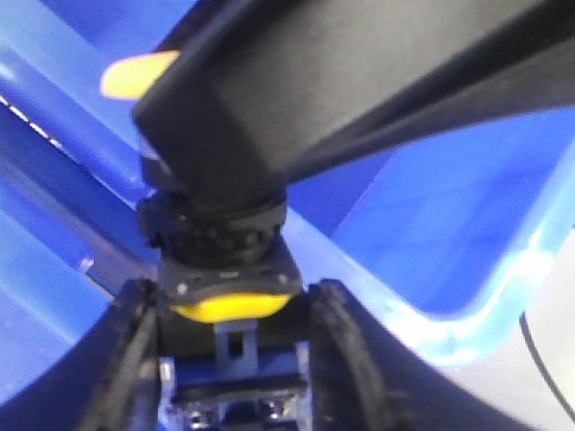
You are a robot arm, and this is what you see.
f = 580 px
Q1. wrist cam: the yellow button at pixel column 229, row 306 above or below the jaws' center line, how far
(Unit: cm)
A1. up: 1.3

